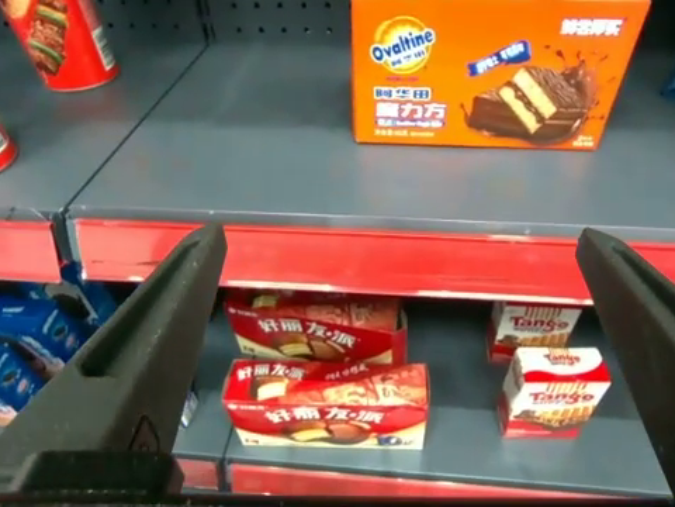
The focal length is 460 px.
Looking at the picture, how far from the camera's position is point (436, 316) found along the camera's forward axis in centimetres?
71.8

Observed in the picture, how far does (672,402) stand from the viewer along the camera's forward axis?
80mm

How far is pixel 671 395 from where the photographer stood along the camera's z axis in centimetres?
8.0

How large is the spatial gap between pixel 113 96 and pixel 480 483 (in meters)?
0.583

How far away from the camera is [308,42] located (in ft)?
1.710

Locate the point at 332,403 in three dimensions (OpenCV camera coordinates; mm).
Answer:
(-5, 172, 533)

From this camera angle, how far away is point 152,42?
0.542 meters

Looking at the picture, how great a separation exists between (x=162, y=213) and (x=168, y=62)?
0.263 meters

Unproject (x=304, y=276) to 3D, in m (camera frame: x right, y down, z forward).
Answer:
(-0.021, 0.015, 0.300)

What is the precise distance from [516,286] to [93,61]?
437 mm

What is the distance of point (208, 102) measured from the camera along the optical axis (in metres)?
0.426

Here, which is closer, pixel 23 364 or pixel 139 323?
pixel 139 323

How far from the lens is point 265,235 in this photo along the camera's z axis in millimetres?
293

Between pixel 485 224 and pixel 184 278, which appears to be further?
pixel 485 224

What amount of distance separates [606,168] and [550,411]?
0.349 m

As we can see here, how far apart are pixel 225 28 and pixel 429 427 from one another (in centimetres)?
55.0

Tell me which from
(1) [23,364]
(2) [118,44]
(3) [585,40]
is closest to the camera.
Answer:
(3) [585,40]

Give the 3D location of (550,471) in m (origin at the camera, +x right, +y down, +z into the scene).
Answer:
(0.264, 0.269, 0.551)

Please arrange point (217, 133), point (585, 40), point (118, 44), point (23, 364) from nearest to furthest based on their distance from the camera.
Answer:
1. point (585, 40)
2. point (217, 133)
3. point (118, 44)
4. point (23, 364)

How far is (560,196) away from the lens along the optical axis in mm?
285

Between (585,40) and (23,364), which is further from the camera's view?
(23,364)

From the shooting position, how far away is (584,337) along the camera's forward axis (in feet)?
2.252

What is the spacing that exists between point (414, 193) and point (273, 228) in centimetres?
9.4
